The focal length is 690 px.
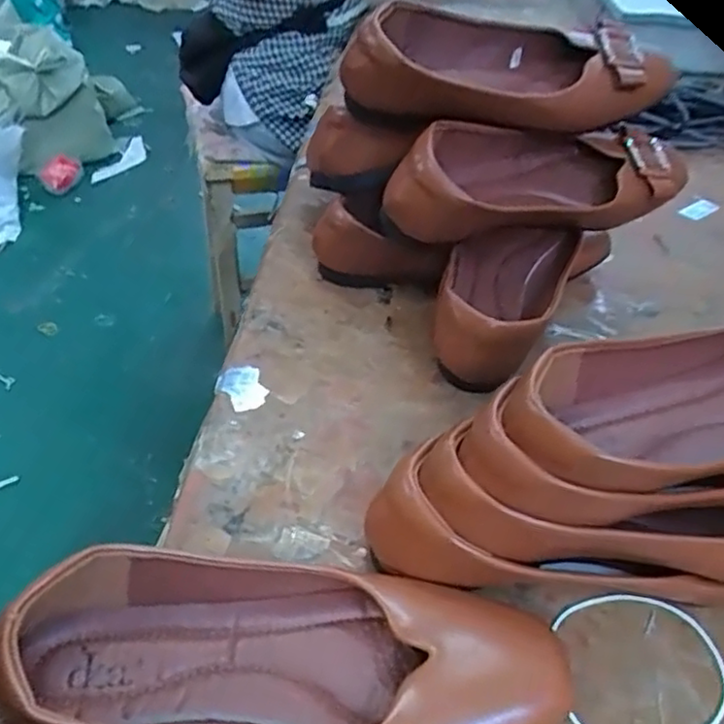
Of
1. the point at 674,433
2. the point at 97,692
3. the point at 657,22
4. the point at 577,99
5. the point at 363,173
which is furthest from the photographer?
the point at 657,22

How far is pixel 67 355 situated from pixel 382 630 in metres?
1.446

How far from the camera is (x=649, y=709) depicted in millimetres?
303

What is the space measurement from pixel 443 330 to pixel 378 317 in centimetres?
9.0

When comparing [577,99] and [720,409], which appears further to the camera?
[577,99]

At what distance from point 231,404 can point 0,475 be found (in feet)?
3.402

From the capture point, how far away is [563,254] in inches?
20.78

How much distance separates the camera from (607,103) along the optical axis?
459 mm

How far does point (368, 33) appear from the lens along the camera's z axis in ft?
1.531

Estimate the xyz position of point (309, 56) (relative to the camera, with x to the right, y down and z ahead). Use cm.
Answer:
(-8.1, -47.0, 105.6)

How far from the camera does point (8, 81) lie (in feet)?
7.031

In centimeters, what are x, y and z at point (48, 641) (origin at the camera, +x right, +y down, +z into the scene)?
(-13.9, 12.4, 30.4)

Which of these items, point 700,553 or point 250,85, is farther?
point 250,85

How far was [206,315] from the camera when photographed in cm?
162.1

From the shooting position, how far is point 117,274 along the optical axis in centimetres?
181.8

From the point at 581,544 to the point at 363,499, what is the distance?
0.131 metres

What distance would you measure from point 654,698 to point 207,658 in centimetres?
20.1

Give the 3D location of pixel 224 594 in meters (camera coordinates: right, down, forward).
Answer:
(-0.064, 0.108, 0.319)

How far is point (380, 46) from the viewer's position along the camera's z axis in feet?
1.476

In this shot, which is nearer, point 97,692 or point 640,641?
point 97,692

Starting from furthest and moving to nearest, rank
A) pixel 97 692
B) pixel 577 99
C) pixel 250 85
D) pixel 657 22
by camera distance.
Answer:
pixel 250 85, pixel 657 22, pixel 577 99, pixel 97 692

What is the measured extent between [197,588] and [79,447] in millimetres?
1139

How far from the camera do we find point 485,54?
490mm
